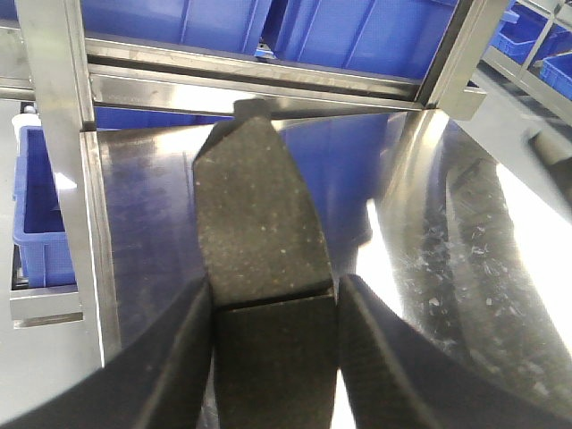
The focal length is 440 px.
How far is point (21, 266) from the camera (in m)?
0.906
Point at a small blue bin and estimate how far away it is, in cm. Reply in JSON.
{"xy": [40, 239], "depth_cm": 79.3}
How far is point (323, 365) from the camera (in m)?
0.117
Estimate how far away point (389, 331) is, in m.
0.086
